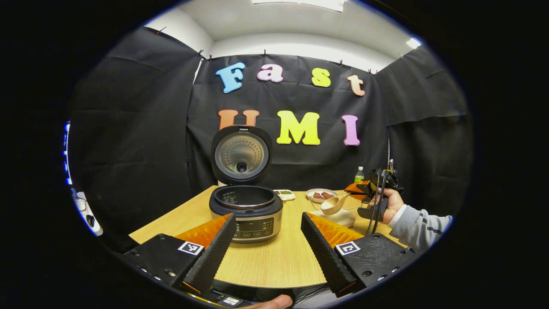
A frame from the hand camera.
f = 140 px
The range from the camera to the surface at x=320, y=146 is 103.3 cm.
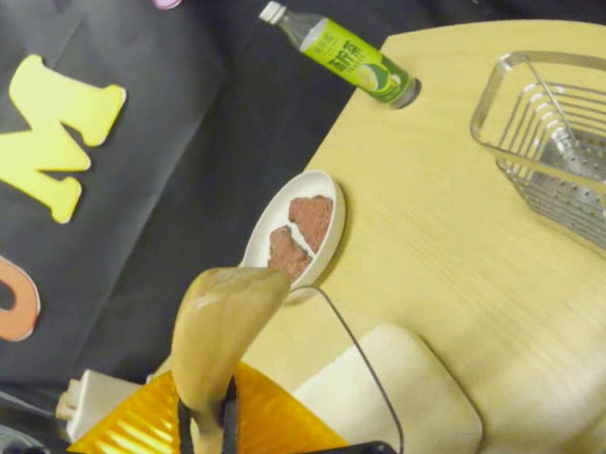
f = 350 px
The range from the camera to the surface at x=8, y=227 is 54.9 cm.
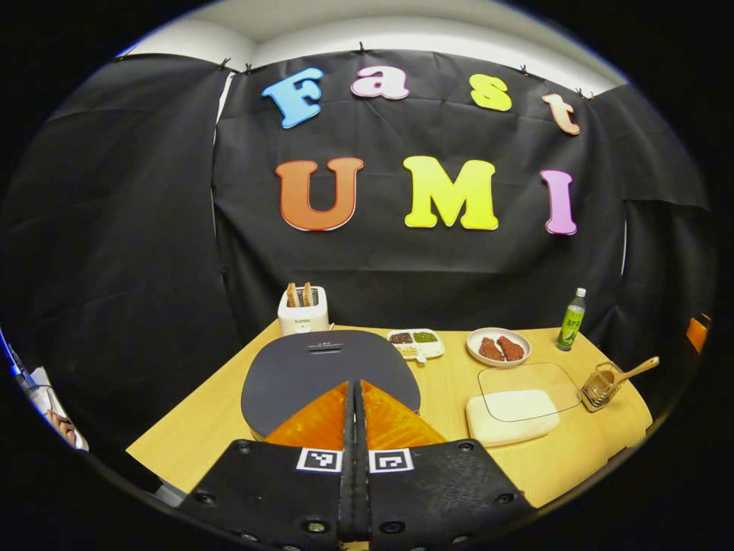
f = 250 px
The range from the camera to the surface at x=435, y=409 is 40.1 cm.
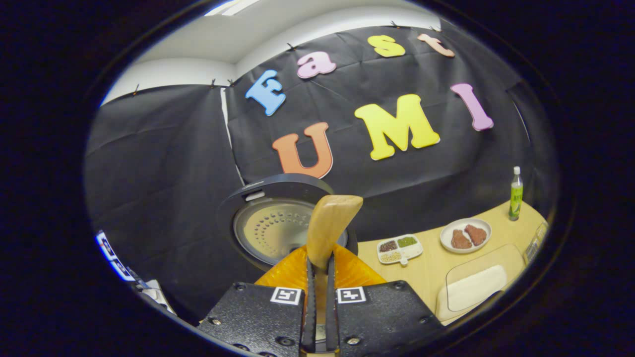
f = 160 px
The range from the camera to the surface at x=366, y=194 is 69.7 cm.
